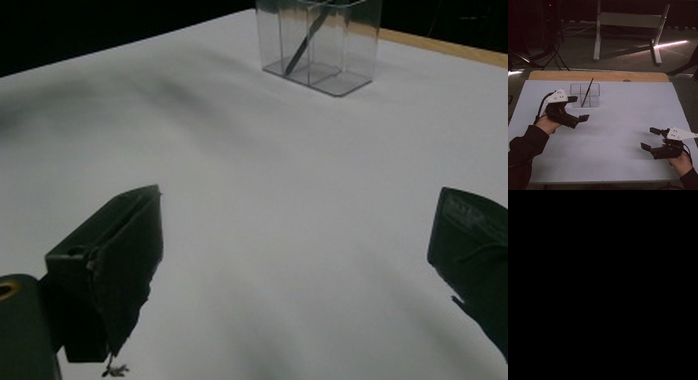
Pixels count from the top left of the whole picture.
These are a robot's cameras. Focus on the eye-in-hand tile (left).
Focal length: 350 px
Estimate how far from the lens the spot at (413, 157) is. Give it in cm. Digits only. 26.1
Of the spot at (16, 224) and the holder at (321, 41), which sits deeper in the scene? holder at (321, 41)
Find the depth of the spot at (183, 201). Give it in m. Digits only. 0.251
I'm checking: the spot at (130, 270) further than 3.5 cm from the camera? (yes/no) Yes.
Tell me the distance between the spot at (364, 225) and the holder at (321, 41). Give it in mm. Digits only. 200
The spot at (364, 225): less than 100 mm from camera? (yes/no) No.
